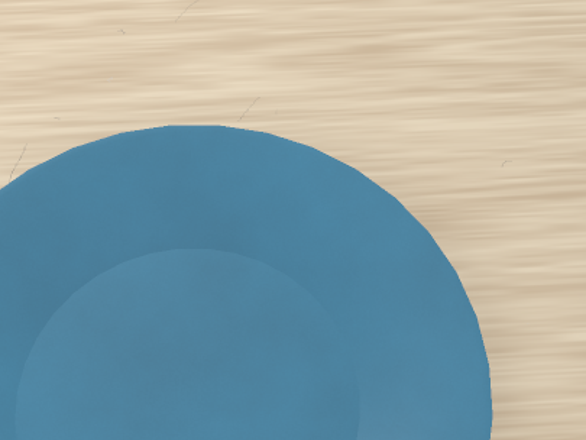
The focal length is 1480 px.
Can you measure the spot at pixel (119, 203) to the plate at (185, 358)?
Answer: 6.8 cm.
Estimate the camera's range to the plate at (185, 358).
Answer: 56.2 cm.
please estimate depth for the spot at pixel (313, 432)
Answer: 55.0 cm.
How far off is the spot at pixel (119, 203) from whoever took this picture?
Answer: 58.2 cm.
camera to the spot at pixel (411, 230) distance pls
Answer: 57.1 cm.
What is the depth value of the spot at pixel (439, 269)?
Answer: 56.4 cm.
